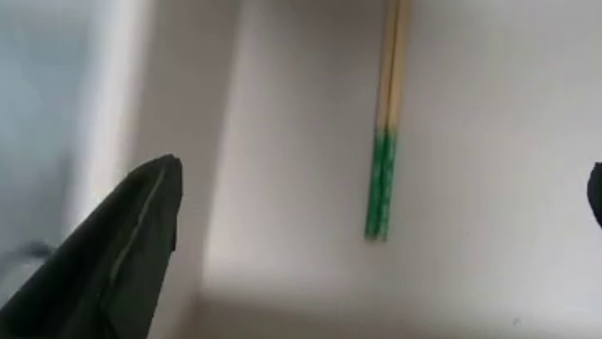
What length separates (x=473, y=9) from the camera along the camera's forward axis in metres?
0.316

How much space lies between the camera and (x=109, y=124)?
9.74 inches

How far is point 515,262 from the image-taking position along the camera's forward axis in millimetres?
330

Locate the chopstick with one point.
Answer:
[391,93]

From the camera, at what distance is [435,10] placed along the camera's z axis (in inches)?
12.64

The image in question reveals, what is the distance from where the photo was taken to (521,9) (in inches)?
12.27

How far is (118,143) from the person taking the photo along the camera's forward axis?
0.811 ft

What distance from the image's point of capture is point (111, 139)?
0.811 ft

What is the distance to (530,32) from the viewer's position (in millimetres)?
312
